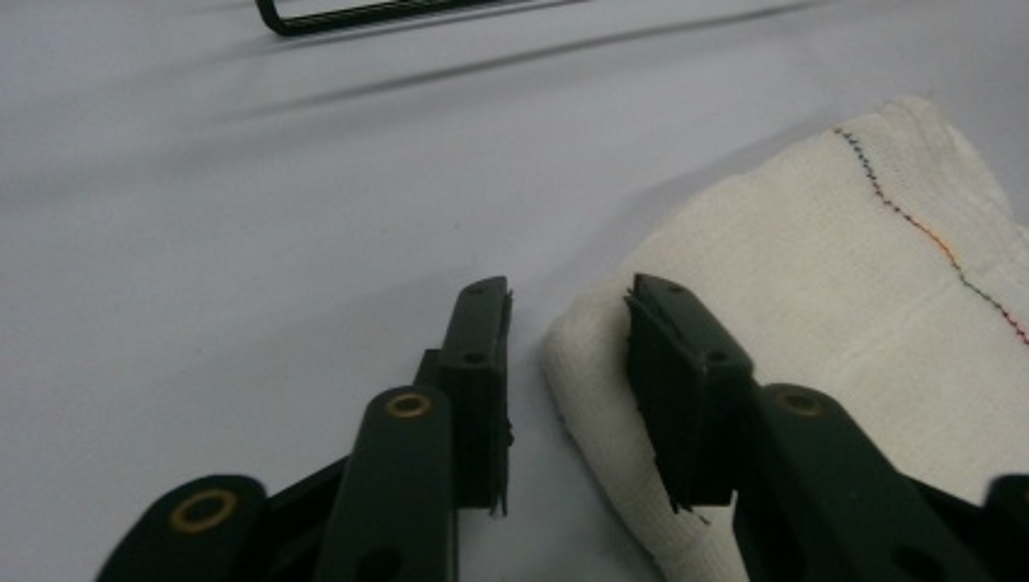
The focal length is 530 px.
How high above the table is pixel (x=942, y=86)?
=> 0.0 cm.
